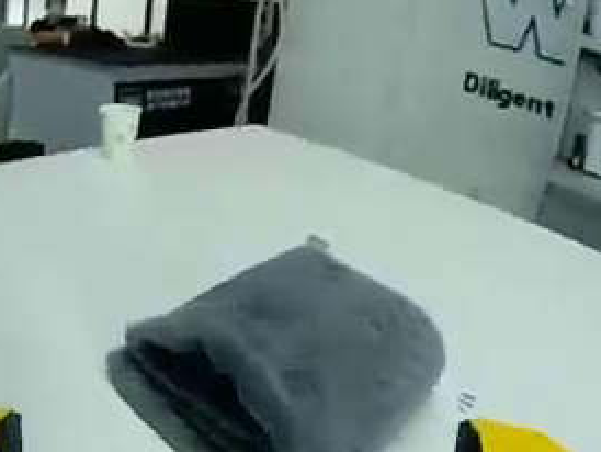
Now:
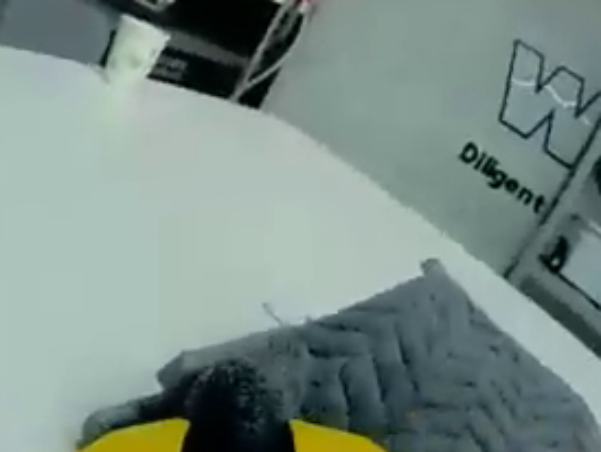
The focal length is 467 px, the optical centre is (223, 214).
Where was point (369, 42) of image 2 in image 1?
[346, 12]
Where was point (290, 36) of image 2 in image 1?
[274, 29]
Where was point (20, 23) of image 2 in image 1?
[30, 107]
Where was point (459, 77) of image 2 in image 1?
[437, 15]
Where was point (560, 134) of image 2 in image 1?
[548, 37]
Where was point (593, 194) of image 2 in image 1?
[594, 82]
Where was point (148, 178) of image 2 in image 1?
[140, 230]
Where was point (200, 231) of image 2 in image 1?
[175, 254]
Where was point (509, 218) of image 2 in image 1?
[527, 131]
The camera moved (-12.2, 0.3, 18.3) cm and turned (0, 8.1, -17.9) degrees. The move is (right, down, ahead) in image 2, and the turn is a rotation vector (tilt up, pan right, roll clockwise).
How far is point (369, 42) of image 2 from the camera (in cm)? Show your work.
Same point in image 1: (346, 12)
Lens distortion: too large to triangulate
Depth by eye ≈ 242.8 cm
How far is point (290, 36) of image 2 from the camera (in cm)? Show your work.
Same point in image 1: (274, 29)
Lens distortion: too large to triangulate
Depth by eye ≈ 252.0 cm
